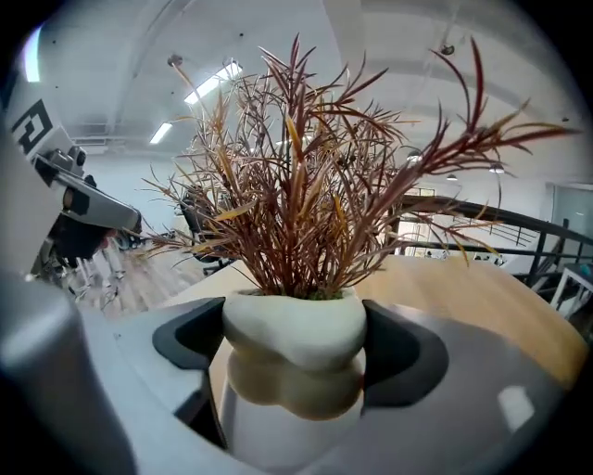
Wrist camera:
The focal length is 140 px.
[request] If I'm looking through this camera, how far away is point <222, 273> (mm)? Leave out the unit.
[reply] 431
